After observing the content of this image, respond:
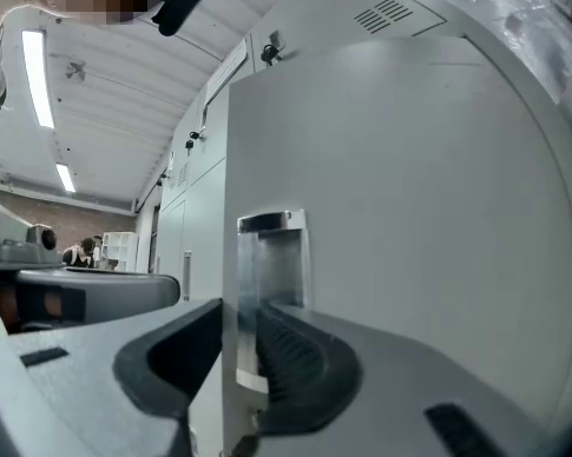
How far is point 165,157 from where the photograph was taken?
6.697 ft

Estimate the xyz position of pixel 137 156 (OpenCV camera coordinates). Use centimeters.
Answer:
(-227.4, -113.7, 202.0)

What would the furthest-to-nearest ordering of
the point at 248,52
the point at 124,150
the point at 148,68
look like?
1. the point at 124,150
2. the point at 148,68
3. the point at 248,52

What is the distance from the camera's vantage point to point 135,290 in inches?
3.08

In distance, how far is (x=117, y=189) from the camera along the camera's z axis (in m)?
2.77

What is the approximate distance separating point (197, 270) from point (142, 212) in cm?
427.7

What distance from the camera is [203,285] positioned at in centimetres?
29.6

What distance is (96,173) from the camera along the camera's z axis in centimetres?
207.2

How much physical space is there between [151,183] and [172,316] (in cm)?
364.3

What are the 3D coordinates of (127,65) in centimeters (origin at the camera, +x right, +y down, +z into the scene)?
(-131.8, -148.2, 79.6)

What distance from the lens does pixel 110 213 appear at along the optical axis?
120.35 inches

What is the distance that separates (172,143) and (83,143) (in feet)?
8.55

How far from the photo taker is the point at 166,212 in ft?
1.71

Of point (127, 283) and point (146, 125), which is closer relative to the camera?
point (127, 283)

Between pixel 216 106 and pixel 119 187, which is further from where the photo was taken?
pixel 119 187

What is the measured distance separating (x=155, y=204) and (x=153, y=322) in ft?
14.18

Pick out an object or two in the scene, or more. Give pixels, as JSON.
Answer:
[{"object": "recessed metal handle", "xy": [271, 258]}]

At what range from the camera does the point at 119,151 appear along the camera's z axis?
1794mm
